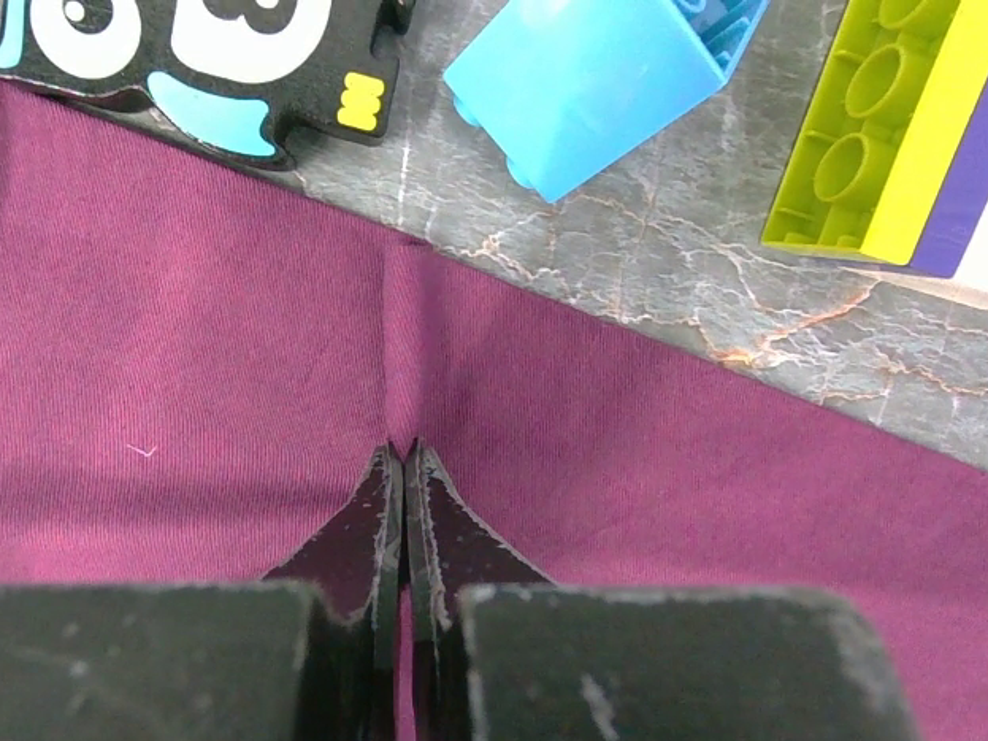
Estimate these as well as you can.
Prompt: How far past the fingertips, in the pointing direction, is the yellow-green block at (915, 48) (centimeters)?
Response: About 4.0 cm, forward only.

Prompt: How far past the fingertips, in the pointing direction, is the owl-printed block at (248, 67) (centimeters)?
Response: About 3.4 cm, forward only.

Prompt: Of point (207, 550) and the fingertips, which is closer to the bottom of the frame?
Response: Point (207, 550) is nearer the bottom of the frame than the fingertips.

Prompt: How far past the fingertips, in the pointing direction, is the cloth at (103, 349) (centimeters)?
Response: About 1.3 cm, forward only.

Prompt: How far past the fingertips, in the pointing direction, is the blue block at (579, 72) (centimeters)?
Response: About 2.8 cm, forward only.

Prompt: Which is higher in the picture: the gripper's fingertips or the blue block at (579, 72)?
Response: The blue block at (579, 72) is higher in the picture.

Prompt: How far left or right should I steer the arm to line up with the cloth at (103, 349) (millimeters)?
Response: About 63 mm to the left, I think.

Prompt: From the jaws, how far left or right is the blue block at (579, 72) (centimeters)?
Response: It comes to 2.8 cm to the right.

